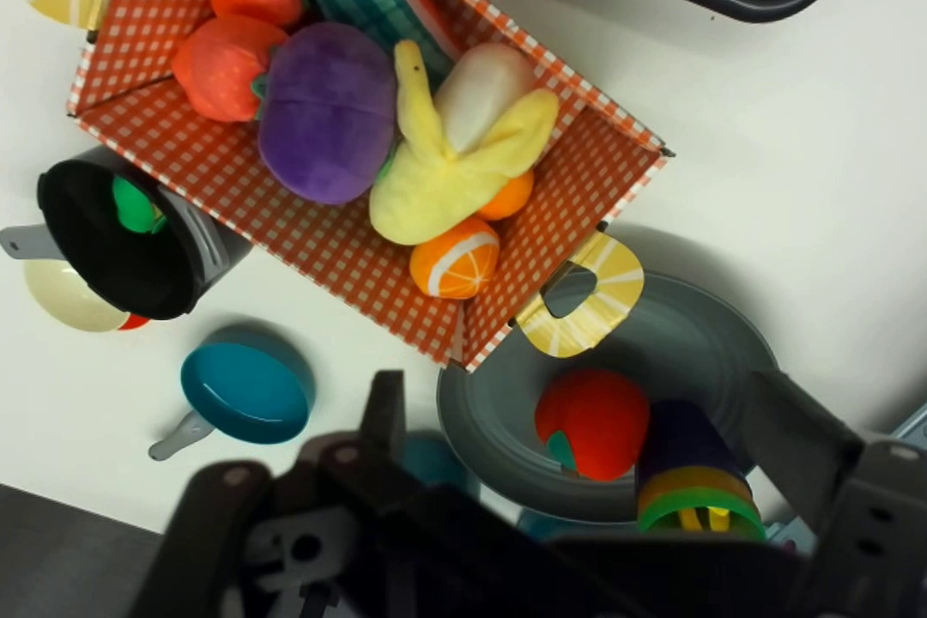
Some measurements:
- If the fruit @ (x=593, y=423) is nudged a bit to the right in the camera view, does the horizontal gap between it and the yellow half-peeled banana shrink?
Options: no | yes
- no
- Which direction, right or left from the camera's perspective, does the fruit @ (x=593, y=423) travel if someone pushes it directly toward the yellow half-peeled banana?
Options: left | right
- left
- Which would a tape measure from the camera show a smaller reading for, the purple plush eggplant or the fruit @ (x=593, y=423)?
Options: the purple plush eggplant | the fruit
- the purple plush eggplant
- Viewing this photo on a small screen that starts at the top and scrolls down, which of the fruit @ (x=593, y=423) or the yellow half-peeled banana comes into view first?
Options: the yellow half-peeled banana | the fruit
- the yellow half-peeled banana
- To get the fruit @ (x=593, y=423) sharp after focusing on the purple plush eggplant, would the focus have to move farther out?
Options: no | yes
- yes
